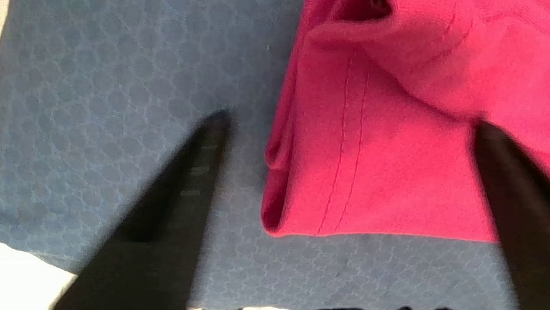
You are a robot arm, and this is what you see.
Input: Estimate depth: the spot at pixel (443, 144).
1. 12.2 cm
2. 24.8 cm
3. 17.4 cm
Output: 1
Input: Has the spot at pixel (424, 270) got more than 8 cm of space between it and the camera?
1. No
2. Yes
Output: 2
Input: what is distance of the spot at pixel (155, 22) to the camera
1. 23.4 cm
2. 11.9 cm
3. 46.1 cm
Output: 2
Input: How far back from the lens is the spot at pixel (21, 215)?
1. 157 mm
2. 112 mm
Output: 1
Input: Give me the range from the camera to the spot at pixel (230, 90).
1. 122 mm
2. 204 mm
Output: 1
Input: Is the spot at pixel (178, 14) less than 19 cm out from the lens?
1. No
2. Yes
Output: 2
